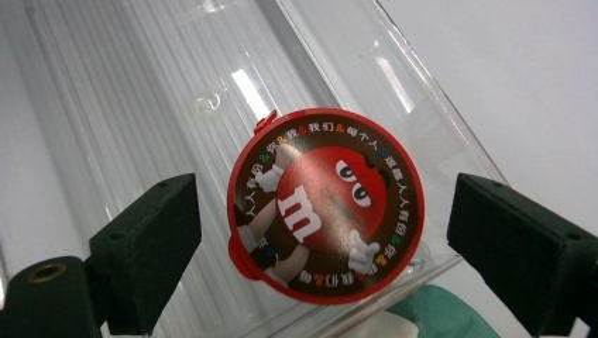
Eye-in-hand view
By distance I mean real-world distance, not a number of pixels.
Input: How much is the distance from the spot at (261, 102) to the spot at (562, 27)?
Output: 22.9 cm
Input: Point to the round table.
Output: round table not visible
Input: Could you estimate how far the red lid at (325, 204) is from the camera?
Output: 9.5 cm
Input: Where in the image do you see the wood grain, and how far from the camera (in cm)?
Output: no wood grain in this image
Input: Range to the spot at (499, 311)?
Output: 16.6 cm
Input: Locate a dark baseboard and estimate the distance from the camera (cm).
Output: not in this picture
